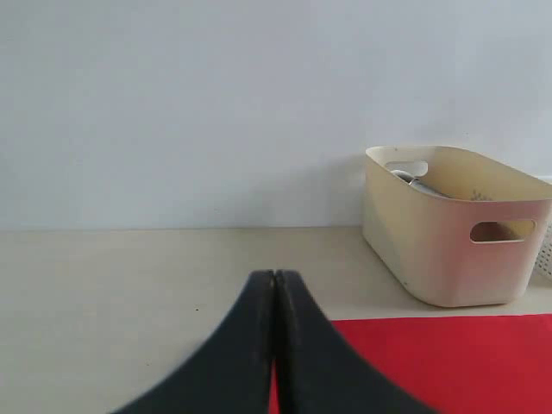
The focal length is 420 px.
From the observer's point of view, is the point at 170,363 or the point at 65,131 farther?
the point at 65,131

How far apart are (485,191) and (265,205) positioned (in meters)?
0.33

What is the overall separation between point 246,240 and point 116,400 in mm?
324

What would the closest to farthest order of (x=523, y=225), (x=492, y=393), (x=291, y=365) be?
1. (x=291, y=365)
2. (x=492, y=393)
3. (x=523, y=225)

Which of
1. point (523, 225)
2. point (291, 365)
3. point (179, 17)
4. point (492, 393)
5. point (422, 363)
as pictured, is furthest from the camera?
point (179, 17)

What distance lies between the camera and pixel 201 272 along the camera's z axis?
57.3cm

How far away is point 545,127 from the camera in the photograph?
685 mm

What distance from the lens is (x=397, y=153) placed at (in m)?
0.68

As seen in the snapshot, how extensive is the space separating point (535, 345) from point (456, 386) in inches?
4.70

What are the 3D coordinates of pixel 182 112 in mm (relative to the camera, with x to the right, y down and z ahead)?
(-137, -112, 631)

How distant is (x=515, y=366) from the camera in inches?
15.95

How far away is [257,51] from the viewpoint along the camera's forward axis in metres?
0.61

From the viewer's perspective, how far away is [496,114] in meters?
0.67

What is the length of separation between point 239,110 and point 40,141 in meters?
0.29

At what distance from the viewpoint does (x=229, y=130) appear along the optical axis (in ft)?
2.12

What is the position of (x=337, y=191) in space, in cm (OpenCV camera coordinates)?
(10.4, 0.6, 69.9)

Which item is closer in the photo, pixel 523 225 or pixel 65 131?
pixel 523 225

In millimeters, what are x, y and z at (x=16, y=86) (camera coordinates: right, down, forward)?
(-360, -142, 600)

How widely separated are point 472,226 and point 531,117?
1.077 feet

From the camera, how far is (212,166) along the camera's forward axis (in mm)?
665

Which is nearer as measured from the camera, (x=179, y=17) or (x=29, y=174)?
(x=179, y=17)

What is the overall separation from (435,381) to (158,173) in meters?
0.47

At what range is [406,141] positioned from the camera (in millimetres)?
676
